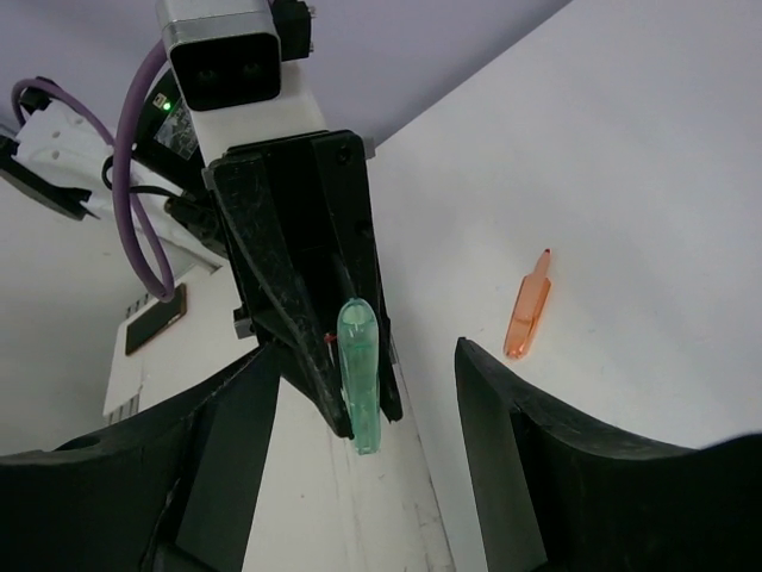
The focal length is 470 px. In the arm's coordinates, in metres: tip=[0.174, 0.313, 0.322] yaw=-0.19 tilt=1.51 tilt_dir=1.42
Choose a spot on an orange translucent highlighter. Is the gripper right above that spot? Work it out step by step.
Orange translucent highlighter: pixel (536, 285)
Where the gripper would land: (592, 506)
Error right in the picture ≈ 0.002 m
Error up in the picture ≈ 0.195 m
Picture right, in the arm's axes = (cos(yaw), sin(yaw)) = (cos(-0.19), sin(-0.19)) = (0.982, -0.189)
Picture up, in the arm's axes = (-sin(yaw), cos(yaw)) = (0.189, 0.982)
Move = error right × picture right + error up × picture up = 0.002 × (0.982, -0.189) + 0.195 × (0.189, 0.982) = (0.039, 0.191) m
New position = tip + move = (0.174, 0.313) + (0.039, 0.191) = (0.213, 0.504) m
Length of the move = √(0.039² + 0.191²) = 0.195 m
Lined up (within 0.02 m)? 0.195 ≥ 0.02, so no
